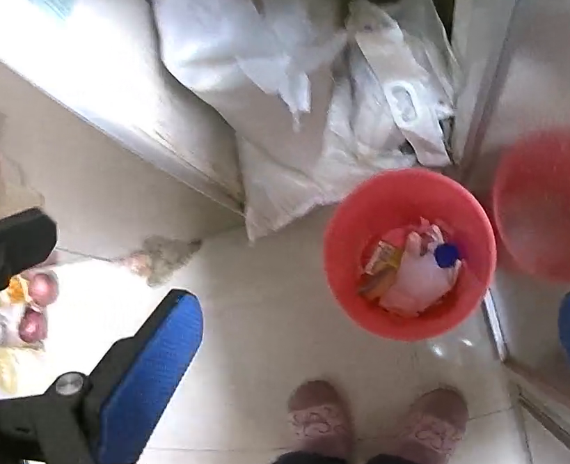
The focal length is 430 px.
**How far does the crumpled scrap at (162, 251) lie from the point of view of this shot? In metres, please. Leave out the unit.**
0.877

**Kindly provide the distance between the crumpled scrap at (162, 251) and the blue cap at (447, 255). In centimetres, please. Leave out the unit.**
56.6

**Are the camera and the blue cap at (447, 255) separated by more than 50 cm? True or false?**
True

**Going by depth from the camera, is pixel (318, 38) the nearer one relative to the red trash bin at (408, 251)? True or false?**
True

